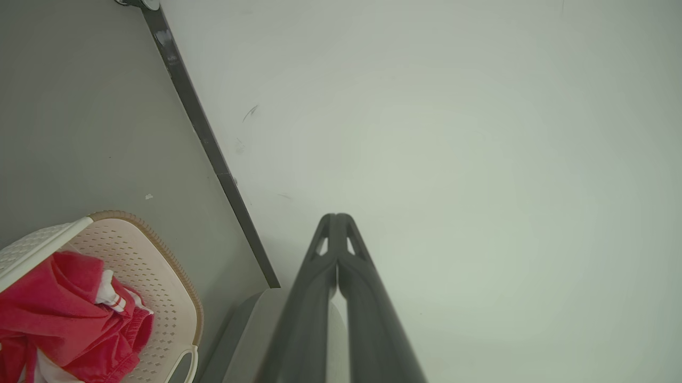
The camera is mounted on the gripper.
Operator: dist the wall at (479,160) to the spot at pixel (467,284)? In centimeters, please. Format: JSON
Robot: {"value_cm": 46.5}
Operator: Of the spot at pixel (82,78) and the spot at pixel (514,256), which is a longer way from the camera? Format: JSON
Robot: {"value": "spot at pixel (514,256)"}
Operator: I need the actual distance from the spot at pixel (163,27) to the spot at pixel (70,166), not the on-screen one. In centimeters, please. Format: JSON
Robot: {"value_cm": 36.4}
